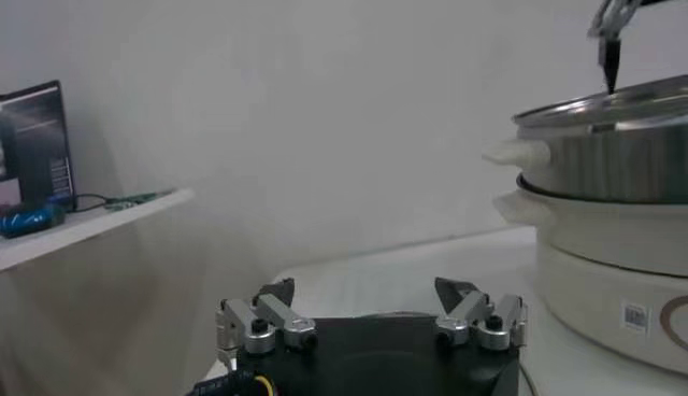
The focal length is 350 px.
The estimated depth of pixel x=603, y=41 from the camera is 37.5cm.
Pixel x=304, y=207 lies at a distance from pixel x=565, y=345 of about 49.4cm.
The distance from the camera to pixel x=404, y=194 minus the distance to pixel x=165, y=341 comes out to -14.3cm.
